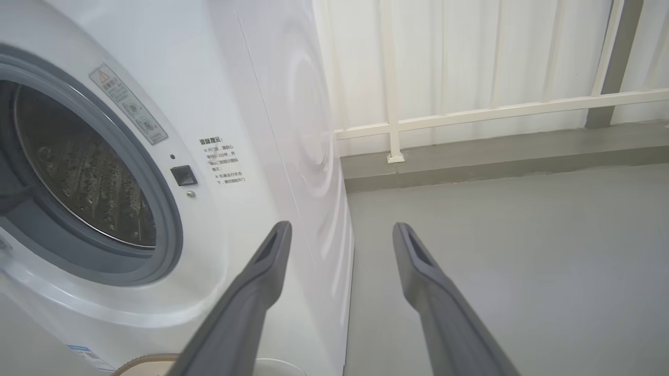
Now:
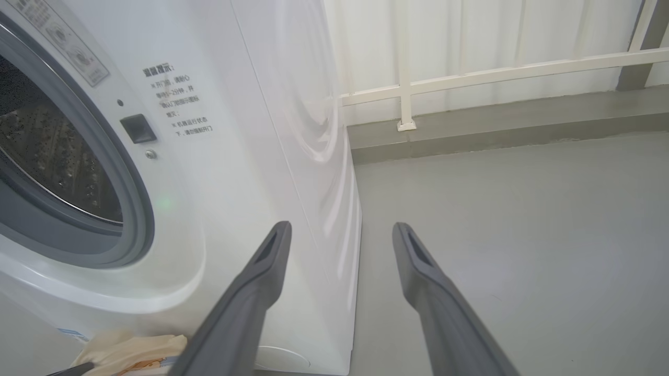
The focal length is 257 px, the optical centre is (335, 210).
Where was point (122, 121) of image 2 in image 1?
[172, 170]
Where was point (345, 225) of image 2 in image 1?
[339, 250]
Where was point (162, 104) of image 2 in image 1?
[210, 162]
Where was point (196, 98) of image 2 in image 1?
[236, 159]
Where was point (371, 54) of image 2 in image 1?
[363, 95]
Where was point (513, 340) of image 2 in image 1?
hidden
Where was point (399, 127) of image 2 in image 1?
[389, 160]
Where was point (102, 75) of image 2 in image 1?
[162, 137]
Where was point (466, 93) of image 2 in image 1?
[450, 130]
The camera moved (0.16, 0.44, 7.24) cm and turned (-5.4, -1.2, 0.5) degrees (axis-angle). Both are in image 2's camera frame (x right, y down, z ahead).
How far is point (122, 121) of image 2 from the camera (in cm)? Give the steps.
In image 1: (172, 170)
Lens distortion: too large to triangulate
Estimated depth ~ 20.5 cm
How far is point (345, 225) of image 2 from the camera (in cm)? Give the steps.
In image 1: (339, 250)
Lens distortion: small
Corrected for the turn = (339, 250) rotated by (5.4, 1.2, -0.5) degrees = (345, 225)
Parallax in x = 345 - 345 = 0 px, too small to triangulate
Estimated depth ~ 52.4 cm
